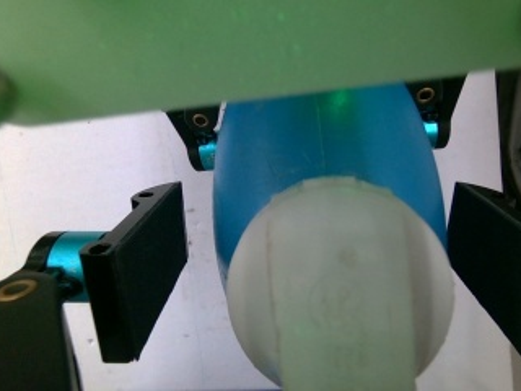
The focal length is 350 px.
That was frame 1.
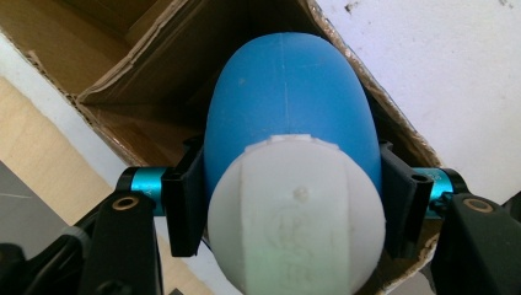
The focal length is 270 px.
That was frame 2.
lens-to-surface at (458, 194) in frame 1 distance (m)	0.121
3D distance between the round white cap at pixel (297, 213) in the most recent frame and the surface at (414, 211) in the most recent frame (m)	0.042
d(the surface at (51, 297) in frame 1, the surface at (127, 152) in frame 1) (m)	0.292
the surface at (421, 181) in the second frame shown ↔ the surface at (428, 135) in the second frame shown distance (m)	0.231
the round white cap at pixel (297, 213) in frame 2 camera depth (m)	0.055
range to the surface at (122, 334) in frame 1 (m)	0.091
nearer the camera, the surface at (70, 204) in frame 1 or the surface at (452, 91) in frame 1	surface at (452, 91) in frame 1
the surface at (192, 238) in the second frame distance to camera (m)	0.081
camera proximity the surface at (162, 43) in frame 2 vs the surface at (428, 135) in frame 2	surface at (162, 43) in frame 2
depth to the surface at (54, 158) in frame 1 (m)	0.362
